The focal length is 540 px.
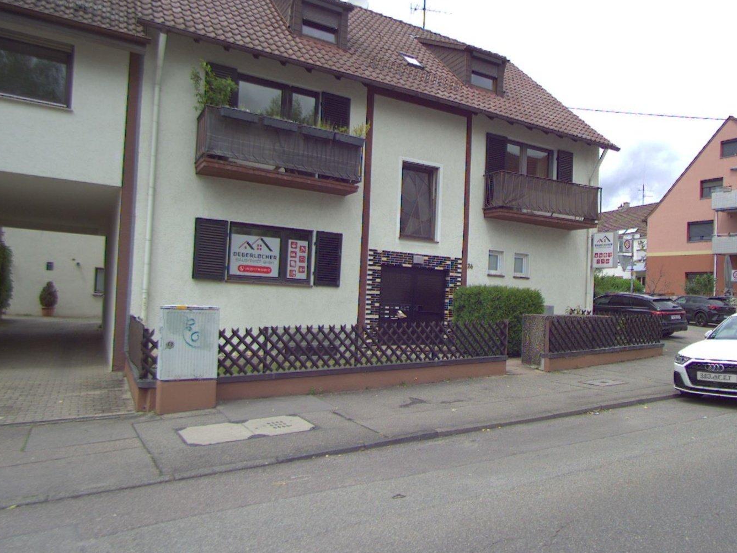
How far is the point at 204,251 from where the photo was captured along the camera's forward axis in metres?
11.8

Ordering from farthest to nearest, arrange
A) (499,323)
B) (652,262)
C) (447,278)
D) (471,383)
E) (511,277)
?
1. (652,262)
2. (511,277)
3. (447,278)
4. (499,323)
5. (471,383)

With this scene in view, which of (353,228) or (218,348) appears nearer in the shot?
(218,348)

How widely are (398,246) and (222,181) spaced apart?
463 centimetres

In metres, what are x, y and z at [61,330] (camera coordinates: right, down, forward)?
(-9.57, 1.62, 17.47)

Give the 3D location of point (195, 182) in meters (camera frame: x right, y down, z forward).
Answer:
(-3.67, -1.91, 11.79)

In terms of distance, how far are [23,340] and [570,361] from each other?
13822 millimetres

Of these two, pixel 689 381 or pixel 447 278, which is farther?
pixel 447 278

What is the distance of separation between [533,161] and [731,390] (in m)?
10.8

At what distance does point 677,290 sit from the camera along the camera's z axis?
37753mm

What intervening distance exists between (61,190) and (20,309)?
563 inches

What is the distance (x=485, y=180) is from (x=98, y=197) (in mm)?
9906

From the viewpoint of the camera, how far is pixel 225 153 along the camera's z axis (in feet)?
36.5

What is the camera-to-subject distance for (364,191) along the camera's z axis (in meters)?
13.6

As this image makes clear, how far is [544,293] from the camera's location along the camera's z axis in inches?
646

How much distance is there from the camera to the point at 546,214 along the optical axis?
1533 cm

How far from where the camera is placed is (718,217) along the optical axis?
35711mm

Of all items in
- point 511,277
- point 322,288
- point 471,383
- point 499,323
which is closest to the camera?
point 471,383

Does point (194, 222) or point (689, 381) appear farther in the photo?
point (194, 222)

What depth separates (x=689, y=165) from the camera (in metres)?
37.6

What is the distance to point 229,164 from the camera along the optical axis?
11177 mm

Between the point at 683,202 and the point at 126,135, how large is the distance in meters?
38.3

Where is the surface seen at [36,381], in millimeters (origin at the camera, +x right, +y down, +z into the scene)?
(-5583, 1704, 9456)
